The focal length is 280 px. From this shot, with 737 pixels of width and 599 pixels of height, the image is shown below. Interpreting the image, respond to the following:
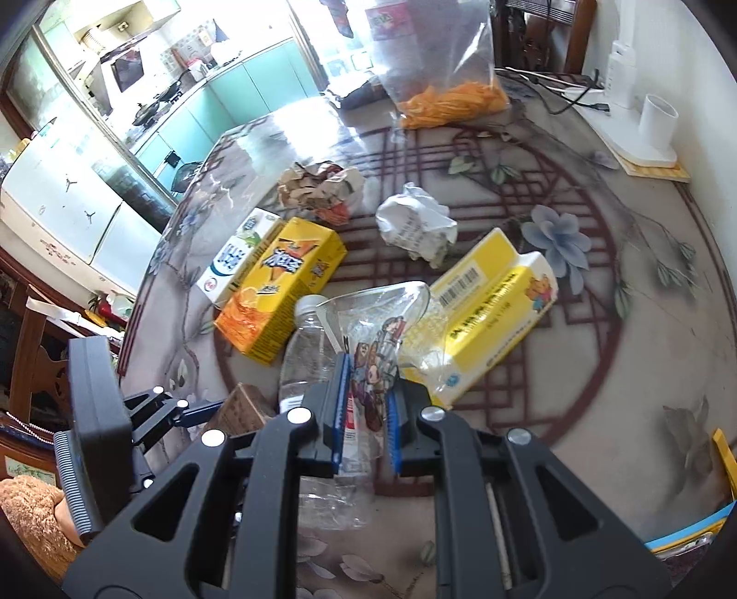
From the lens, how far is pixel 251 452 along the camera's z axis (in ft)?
0.22

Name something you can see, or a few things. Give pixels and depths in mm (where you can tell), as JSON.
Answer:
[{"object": "clear plastic wrapper", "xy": [377, 318]}, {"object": "white cup", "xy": [658, 120]}, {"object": "yellow box", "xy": [483, 313], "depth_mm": 170}]

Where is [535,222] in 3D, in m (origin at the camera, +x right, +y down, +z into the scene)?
(0.159, -0.063, 0.228)

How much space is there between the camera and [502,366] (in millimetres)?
184

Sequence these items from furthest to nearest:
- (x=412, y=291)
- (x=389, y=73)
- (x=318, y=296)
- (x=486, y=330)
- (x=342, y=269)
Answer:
1. (x=389, y=73)
2. (x=342, y=269)
3. (x=318, y=296)
4. (x=486, y=330)
5. (x=412, y=291)

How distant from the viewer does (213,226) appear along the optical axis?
14.80 inches

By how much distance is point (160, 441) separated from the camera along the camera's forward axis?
0.23 meters

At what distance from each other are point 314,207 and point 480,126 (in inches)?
9.83

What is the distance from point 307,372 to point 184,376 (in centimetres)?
19.1

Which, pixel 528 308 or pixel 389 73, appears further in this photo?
pixel 389 73

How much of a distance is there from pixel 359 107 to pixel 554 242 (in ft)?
1.28

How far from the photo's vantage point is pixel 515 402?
169 mm

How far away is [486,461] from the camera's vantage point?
0.206 feet

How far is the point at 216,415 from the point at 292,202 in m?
0.22

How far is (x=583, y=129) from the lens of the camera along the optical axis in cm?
26.7

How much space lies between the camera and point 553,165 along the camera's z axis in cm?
25.3

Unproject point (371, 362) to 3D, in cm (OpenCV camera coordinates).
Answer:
(0.2, 2.8, 10.6)

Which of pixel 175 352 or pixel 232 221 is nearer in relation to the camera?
pixel 175 352
